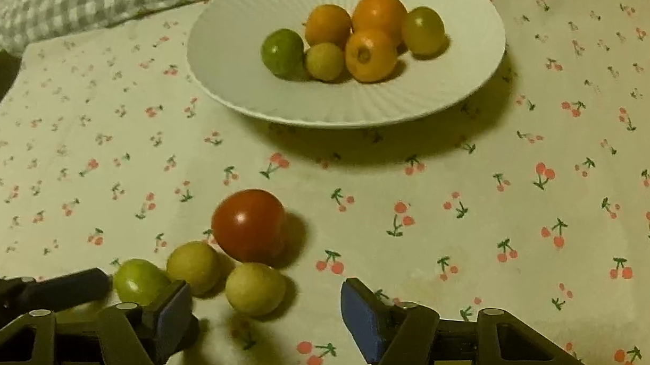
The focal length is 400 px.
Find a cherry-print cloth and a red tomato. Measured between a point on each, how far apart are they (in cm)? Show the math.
Cherry-print cloth: at (542, 200), depth ≈ 17.3 cm
Red tomato: at (247, 224), depth ≈ 18.2 cm
Gap in the image plane ≈ 15.5 cm
Depth gap = 18.2 - 17.3 = 0.9 cm
Straight-line distance = √(gap in the image plane² + depth gap²) = √(15.5² + 0.9²) = 15.5 cm
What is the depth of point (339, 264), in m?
0.190
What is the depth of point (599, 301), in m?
0.135
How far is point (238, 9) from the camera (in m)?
0.288
